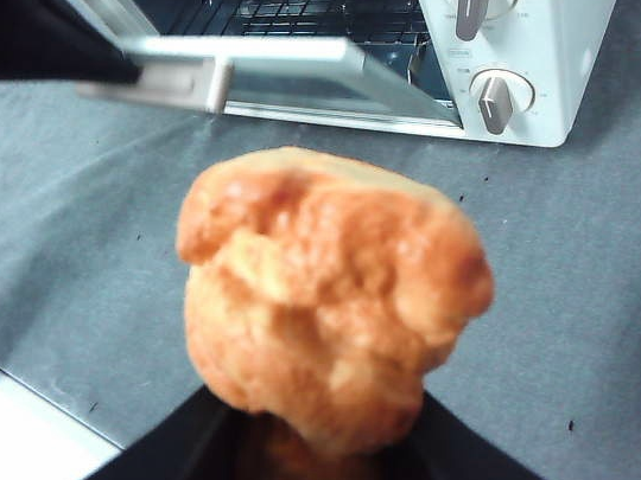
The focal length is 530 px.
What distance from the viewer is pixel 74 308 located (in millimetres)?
498

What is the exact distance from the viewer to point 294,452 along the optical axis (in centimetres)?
8.4

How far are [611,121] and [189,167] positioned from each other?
0.36 m

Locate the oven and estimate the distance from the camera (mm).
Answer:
(559, 39), 275 mm

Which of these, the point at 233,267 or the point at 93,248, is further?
the point at 93,248

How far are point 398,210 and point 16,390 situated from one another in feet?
1.67

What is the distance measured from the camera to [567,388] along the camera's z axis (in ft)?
0.99

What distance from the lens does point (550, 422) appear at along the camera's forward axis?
29.7 cm

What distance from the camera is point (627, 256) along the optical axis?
0.32 meters

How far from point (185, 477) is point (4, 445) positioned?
18.80 inches

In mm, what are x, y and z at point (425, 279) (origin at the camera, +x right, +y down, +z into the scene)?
(15, 6, 76)

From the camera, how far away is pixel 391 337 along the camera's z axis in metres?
0.08

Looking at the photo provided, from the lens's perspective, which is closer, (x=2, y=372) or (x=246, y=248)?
(x=246, y=248)

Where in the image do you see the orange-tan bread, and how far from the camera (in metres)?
(328, 294), 0.077 metres

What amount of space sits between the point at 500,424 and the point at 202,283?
10.73 inches

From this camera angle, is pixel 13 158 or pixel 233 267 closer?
pixel 233 267

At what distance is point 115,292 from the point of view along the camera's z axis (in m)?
0.49

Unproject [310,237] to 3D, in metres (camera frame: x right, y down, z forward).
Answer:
(-0.001, 0.000, 0.077)

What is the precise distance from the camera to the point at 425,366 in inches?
3.19
